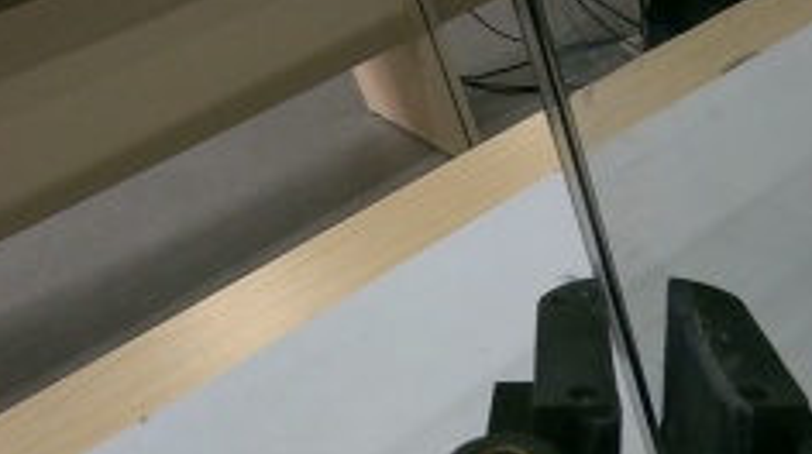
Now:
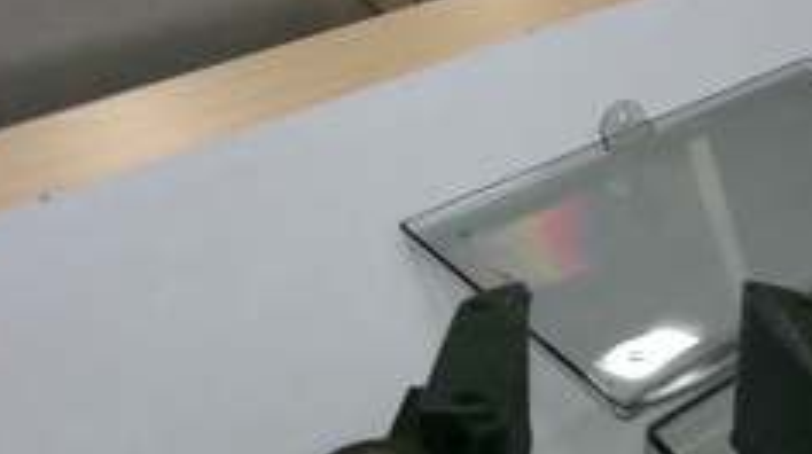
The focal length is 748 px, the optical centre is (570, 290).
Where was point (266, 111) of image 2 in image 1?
[332, 292]
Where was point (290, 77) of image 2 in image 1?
[350, 254]
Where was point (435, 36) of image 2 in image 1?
[475, 186]
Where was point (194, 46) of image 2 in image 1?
[273, 214]
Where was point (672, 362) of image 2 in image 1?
out of view
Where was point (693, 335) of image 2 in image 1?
out of view
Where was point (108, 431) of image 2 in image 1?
out of view
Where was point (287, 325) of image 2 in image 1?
out of view
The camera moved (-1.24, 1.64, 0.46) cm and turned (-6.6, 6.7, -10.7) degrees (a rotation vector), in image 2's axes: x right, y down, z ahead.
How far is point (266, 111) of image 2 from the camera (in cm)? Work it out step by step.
Match in image 1: (332, 292)
Lens distortion: small
Corrected for the turn = (332, 292) rotated by (6.6, -6.7, 10.7) degrees = (241, 149)
Shift in y = 149 - 111 = 38 px
Pixels from centre = 149 - 290 = -141 px
Depth = (focal length * move down - pixels from centre * move ahead) / shift = (748 * 1.64 - (-141) * 0.46) / 38 = (1226.72 - (-64.86)) / 38 = 1291.58 / 38 = 34.0 cm
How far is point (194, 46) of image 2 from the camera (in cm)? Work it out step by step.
Match in image 1: (273, 214)
Lens distortion: small
Corrected for the turn = (273, 214) rotated by (6.6, -6.7, 10.7) degrees = (188, 52)
Shift in x = 188 - 194 = -6 px, too small to triangulate
Depth: about 170.8 cm
